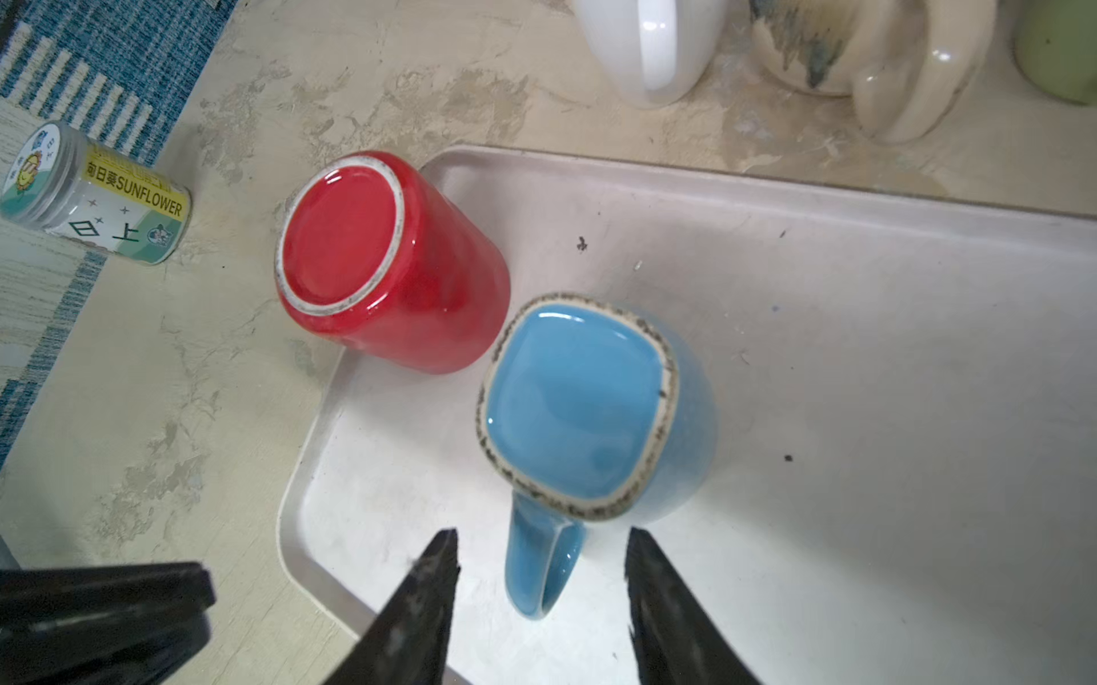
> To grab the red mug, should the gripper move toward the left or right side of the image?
Left.
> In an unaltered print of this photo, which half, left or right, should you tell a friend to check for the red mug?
Left.
